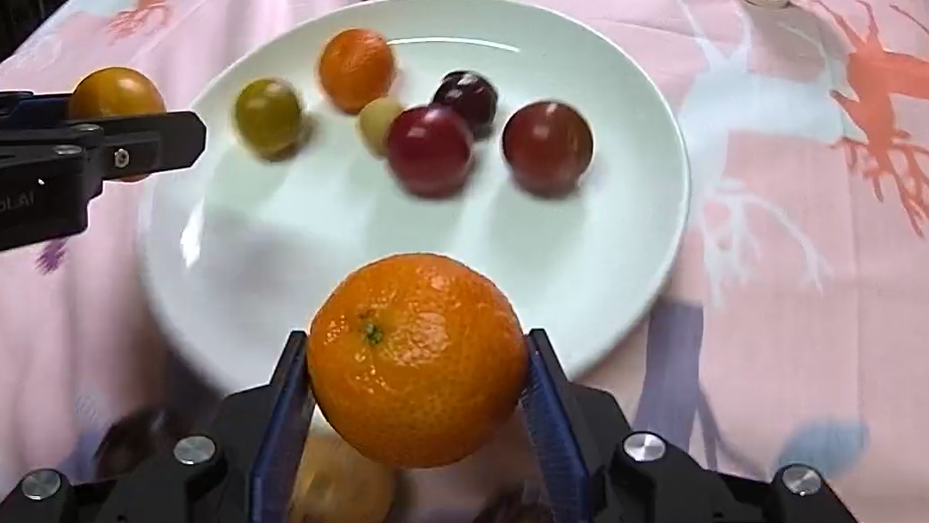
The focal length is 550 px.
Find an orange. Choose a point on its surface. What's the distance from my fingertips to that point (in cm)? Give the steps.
Where the fingertips would meet: pixel (426, 357), depth ≈ 12.9 cm
Orange: pixel (416, 362), depth ≈ 9.8 cm
Ahead = object depth − fingertip depth = 9.8 − 12.9 = -3.1 cm
Right of the fingertips ≈ -0.2 cm
Down from the fingertips ≈ -0.8 cm
Distance = √(ahead² + right² + down²) = √((-3.1)² + (-0.2)² + (-0.8)²) = 3.2 cm
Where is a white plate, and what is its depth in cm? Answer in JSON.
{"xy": [243, 245], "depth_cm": 25.6}
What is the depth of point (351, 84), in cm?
28.3
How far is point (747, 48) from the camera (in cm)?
30.3
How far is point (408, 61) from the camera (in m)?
0.31
